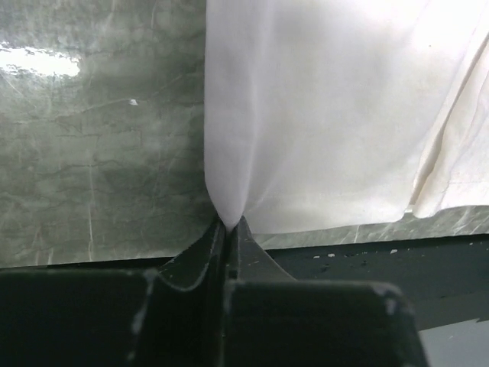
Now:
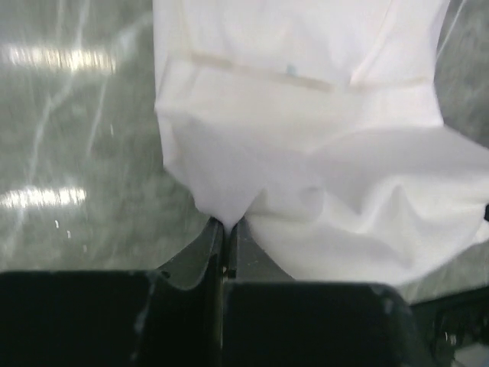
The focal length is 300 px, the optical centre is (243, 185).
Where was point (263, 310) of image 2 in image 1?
on the gripper
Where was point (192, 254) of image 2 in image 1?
on the gripper
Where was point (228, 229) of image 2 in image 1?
on the gripper
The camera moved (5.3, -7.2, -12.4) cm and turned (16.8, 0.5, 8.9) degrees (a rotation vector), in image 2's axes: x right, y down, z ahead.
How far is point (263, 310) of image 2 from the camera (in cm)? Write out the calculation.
Match in image 1: it moves with the camera, so can't triangulate
Estimated depth ≈ 3.1 cm
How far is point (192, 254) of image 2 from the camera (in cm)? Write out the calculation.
Match in image 1: it moves with the camera, so can't triangulate
Estimated depth ≈ 9.3 cm
